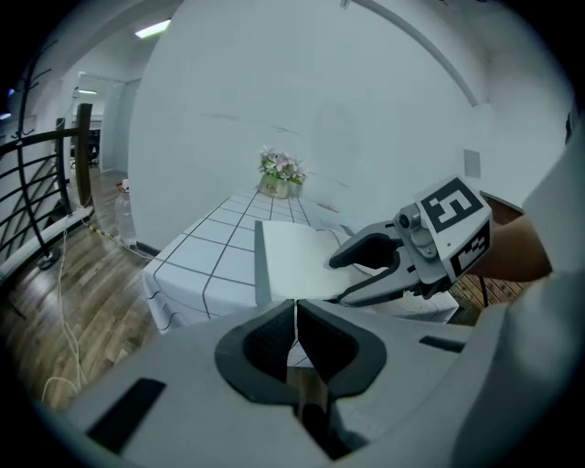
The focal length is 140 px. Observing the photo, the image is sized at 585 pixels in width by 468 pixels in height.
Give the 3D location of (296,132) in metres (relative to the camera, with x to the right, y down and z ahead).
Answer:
(0.017, -0.477, 0.572)

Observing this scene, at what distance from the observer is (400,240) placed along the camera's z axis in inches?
5.94

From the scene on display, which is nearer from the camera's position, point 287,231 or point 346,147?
point 287,231

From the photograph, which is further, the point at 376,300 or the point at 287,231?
the point at 287,231

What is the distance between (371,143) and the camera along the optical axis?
59.8 centimetres

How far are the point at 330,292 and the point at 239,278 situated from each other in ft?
0.42

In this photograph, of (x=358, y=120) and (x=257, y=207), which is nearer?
(x=257, y=207)

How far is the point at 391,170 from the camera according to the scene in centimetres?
65.9

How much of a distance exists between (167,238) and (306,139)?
3.547 feet

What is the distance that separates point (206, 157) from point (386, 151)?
0.96 m

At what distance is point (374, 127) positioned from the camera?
55.7 cm

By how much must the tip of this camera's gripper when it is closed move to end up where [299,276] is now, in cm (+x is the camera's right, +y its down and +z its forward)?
(0.2, 1.4, 9.4)

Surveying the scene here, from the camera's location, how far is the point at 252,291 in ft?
0.52

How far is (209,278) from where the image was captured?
152 millimetres

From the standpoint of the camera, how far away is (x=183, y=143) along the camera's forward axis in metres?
0.54

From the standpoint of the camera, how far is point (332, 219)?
54.8 centimetres

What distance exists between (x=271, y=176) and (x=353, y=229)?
0.39m

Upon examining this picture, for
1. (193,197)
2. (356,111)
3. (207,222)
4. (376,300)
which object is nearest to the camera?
(376,300)

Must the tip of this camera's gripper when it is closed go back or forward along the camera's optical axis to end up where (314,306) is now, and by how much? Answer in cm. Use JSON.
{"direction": "back", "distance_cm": 1.8}

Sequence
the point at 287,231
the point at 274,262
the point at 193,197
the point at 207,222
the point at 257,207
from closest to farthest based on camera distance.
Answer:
the point at 274,262 < the point at 207,222 < the point at 287,231 < the point at 257,207 < the point at 193,197

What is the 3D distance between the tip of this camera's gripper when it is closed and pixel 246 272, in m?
0.10

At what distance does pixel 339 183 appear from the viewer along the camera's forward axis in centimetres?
68.9

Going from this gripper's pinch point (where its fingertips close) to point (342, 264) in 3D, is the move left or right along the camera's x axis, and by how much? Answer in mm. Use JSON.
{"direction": "right", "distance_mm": 69}

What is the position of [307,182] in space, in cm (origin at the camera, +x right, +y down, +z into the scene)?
(7.4, -25.6, 68.1)

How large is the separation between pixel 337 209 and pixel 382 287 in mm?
664

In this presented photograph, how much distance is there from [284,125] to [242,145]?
0.22 metres

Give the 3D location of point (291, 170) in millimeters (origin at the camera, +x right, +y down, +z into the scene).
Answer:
(-7, -230, 486)
